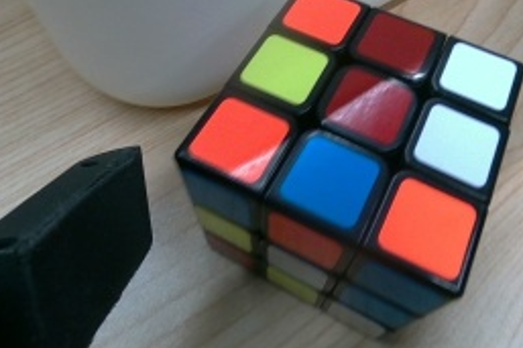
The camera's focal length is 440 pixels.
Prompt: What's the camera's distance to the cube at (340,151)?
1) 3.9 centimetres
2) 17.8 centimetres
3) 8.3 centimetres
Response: 3) 8.3 centimetres

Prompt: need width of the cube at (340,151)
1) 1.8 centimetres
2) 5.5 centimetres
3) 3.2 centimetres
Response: 2) 5.5 centimetres

